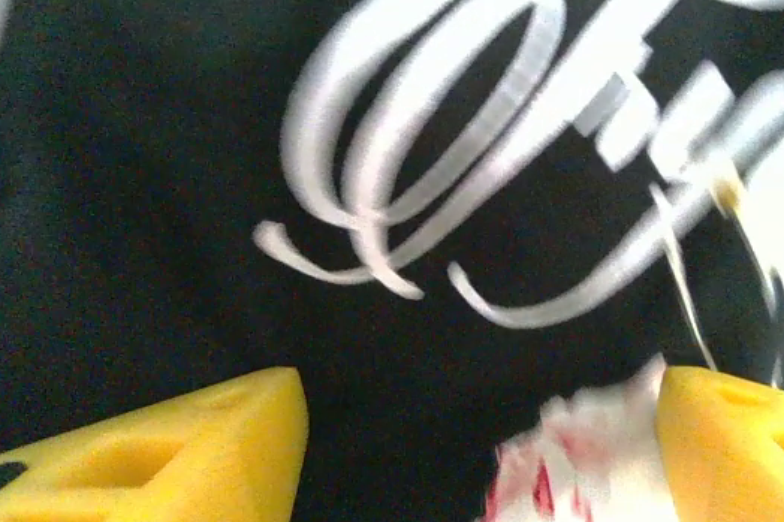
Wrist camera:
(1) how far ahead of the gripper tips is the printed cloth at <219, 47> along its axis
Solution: 1.3 centimeters
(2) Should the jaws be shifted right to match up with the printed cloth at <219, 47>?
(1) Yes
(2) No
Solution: 2
